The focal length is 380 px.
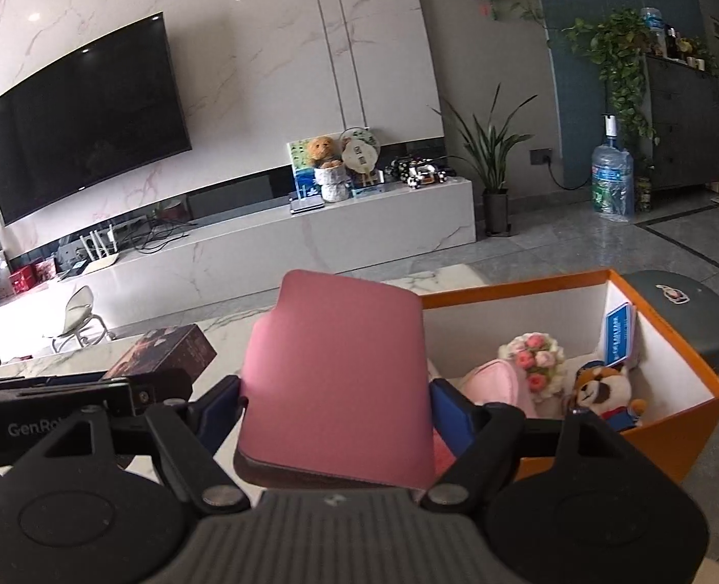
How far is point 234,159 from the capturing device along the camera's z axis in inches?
64.98

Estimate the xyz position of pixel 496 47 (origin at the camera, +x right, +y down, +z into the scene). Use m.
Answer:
(0.743, -1.278, 1.633)

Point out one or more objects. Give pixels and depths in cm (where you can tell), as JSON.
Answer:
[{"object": "orange box", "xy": [677, 358]}, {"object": "pink plush", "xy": [493, 388], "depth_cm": 28.0}, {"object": "flower posy", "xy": [539, 358], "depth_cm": 30.4}, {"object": "pink case", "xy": [338, 382], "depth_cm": 12.6}, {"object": "fox toy", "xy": [604, 388], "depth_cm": 27.7}]

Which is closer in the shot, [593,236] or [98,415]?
[98,415]

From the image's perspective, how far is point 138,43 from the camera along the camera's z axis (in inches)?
47.42

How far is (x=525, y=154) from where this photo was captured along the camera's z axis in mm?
1931

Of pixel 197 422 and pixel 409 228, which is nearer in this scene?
pixel 197 422

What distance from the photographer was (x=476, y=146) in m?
1.670

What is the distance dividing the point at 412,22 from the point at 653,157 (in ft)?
5.208

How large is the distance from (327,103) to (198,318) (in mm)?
1135

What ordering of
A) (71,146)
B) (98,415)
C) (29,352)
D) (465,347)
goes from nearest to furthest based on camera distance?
1. (98,415)
2. (465,347)
3. (71,146)
4. (29,352)

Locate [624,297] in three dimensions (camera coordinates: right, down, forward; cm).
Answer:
(27.1, 0.5, 32.3)

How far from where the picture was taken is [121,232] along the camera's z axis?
1.622 metres

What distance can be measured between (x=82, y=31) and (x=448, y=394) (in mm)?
2176

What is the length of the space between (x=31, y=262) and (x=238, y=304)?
1.374 m

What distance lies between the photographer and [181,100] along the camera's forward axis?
1474 millimetres

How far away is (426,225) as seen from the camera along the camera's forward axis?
5.543 feet

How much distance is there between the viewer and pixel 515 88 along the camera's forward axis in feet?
5.731
